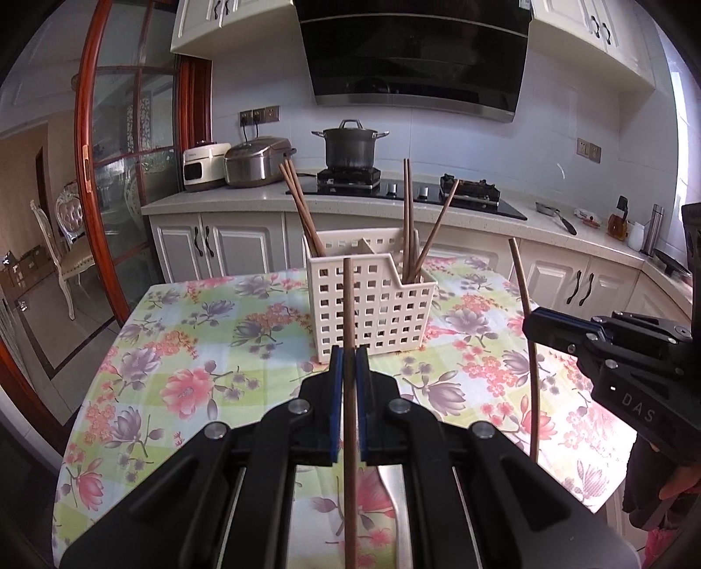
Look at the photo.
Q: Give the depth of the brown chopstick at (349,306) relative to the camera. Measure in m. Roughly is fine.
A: Roughly 0.15 m.
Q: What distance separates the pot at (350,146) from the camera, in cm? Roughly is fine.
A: Close to 88 cm.
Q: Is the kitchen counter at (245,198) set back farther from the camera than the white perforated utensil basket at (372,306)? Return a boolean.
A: true
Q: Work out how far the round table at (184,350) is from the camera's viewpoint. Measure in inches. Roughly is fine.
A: Depth: 13 in.
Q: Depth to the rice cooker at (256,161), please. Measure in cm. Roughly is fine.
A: It's about 98 cm away.
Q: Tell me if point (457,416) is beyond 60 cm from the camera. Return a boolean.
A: false
